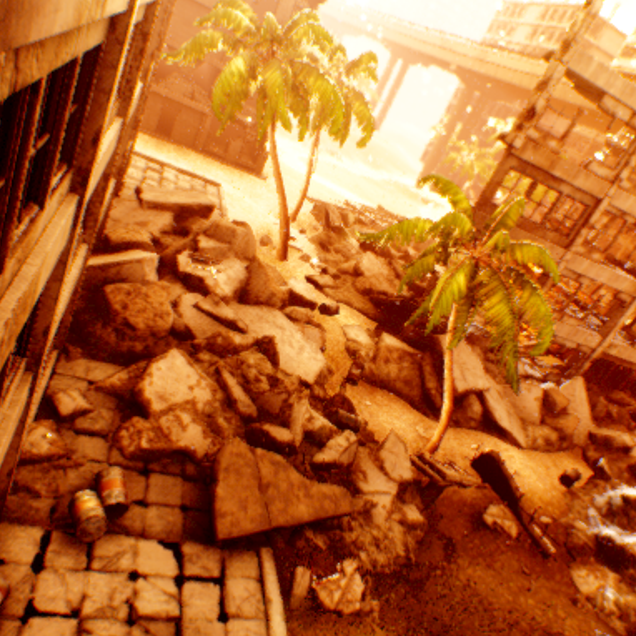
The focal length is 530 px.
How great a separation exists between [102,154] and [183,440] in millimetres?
6934

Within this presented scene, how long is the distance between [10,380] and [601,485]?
66.7 feet

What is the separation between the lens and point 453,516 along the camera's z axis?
643 inches

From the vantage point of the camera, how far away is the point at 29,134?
3.90 metres

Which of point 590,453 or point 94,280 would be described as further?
point 590,453

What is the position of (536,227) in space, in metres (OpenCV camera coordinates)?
(8.86, -3.65, 21.21)

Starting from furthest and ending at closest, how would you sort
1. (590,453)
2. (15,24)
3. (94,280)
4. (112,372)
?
(590,453)
(94,280)
(112,372)
(15,24)

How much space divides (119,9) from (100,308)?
10.6 metres

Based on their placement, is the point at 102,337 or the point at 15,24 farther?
the point at 102,337

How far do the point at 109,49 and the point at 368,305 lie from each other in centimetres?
2046

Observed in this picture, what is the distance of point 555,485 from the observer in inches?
782

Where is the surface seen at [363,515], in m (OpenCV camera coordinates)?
(1.26, 5.36, 14.40)

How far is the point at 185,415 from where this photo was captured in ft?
43.4

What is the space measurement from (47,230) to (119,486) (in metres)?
6.56

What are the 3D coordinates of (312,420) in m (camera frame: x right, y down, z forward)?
(-0.14, 2.83, 14.72)

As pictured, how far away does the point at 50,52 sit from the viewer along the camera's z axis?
12.2ft

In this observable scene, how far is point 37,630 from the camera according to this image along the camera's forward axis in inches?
337

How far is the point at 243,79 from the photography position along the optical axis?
2266cm

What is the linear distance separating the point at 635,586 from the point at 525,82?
2257 inches

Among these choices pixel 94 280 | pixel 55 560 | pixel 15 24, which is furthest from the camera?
pixel 94 280

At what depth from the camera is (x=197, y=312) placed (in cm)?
1660

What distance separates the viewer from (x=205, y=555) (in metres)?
10.9

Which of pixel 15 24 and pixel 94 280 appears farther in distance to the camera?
pixel 94 280
